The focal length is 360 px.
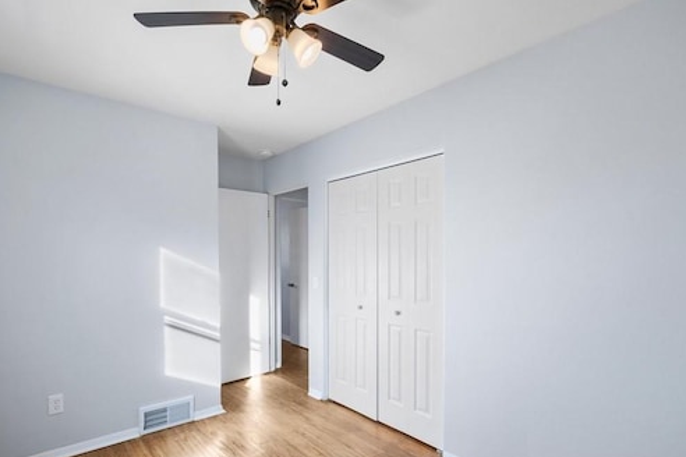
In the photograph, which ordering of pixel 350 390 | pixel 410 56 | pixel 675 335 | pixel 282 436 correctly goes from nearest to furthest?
pixel 675 335, pixel 410 56, pixel 282 436, pixel 350 390

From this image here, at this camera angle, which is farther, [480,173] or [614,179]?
[480,173]

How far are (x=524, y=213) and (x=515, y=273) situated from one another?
0.35 m

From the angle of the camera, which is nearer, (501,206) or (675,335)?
(675,335)

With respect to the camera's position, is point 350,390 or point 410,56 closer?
point 410,56

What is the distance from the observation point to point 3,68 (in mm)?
2129

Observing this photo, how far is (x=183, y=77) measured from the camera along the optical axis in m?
2.30

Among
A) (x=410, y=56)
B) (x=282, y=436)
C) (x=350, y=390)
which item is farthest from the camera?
(x=350, y=390)

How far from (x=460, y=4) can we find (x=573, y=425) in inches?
83.9

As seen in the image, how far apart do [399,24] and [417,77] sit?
0.59m

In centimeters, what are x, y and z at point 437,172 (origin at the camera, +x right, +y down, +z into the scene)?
(65, -38, 257)

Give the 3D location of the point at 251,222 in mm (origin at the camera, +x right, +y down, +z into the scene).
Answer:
(-1048, -57, 3999)

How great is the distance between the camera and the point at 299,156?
3.77 metres

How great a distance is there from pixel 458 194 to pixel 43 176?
273cm

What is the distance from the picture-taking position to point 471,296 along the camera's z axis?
2300 millimetres

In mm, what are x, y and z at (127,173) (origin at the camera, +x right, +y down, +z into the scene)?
(-1625, -405, 2619)

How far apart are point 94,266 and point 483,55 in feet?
9.41

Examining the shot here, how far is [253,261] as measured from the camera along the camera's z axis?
3.98m

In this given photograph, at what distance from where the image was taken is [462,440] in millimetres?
2266

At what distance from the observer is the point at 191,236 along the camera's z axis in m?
2.92

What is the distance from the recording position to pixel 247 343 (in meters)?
3.85

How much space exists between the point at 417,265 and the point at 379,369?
3.07 ft

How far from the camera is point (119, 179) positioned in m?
2.57
